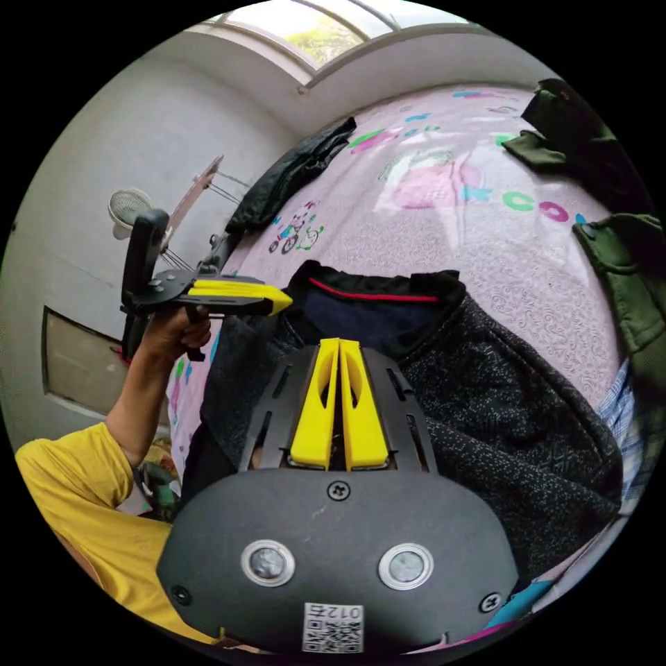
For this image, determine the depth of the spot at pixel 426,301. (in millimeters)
146
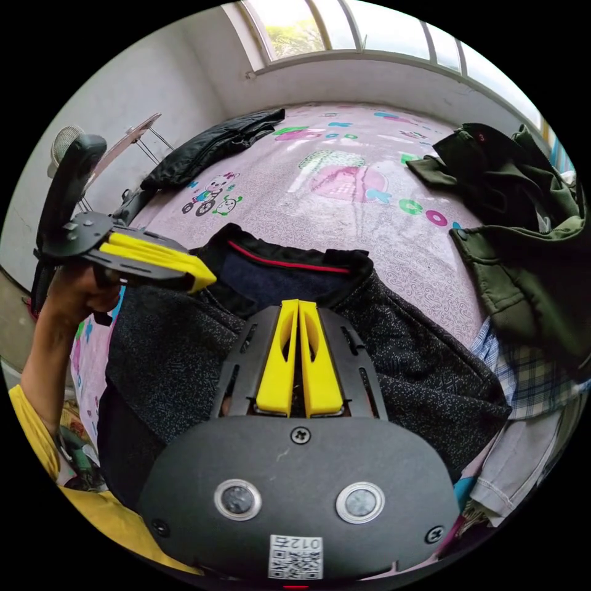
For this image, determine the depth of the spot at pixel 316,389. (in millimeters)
64
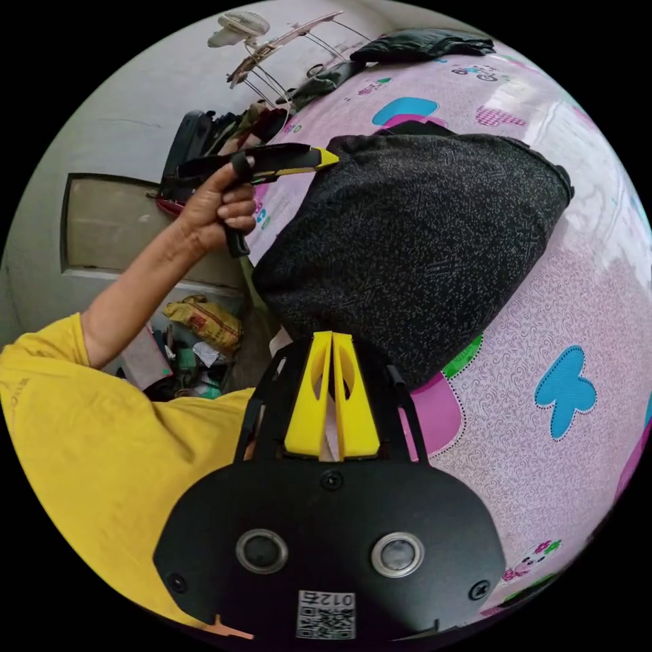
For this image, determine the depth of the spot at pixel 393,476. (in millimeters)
44
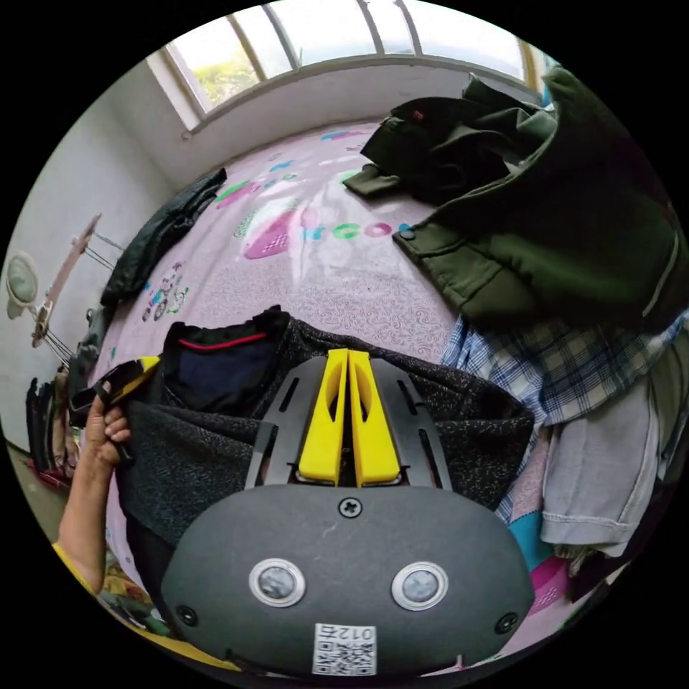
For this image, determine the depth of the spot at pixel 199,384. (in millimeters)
193
